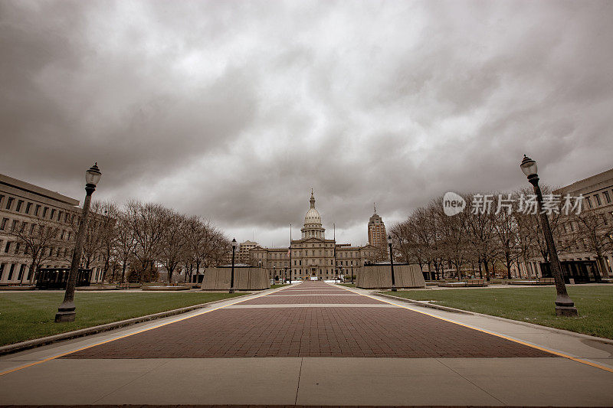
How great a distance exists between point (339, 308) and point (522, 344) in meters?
8.23

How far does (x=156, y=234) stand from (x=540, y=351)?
149 ft

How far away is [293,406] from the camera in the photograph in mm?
3395

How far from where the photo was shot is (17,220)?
53.8 metres

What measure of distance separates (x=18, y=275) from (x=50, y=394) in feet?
222

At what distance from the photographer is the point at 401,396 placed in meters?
3.68

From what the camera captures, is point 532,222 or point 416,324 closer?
point 416,324

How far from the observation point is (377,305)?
50.0ft

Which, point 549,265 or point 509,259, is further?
point 509,259

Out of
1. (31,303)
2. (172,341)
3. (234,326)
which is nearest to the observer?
(172,341)

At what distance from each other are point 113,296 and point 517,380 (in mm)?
24862

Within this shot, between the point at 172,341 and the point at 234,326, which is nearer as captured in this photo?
the point at 172,341

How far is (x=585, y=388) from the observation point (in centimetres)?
382

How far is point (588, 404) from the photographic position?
11.0 ft

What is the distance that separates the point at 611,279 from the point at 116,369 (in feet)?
164

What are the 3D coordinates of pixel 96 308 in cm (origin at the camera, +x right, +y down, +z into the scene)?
(-921, 462, 1335)

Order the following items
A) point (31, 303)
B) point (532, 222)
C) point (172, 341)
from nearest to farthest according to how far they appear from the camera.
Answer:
point (172, 341), point (31, 303), point (532, 222)

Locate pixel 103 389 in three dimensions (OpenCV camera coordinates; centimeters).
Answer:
(-266, 244, 399)

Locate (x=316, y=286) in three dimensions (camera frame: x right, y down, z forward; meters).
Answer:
(1.69, 13.56, 49.75)

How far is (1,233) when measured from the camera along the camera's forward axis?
163 feet

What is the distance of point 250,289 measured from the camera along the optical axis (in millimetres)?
32844

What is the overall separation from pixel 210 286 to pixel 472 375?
31.1m

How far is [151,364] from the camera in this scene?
5.07 meters
